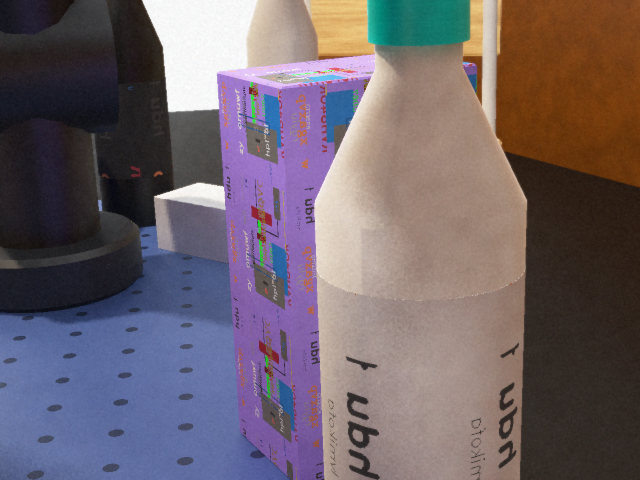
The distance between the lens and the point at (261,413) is 17.4 in.
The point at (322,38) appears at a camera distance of 81.9 in.
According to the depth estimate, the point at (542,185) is 137.2 in from the camera.
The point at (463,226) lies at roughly 11.1 in from the camera.
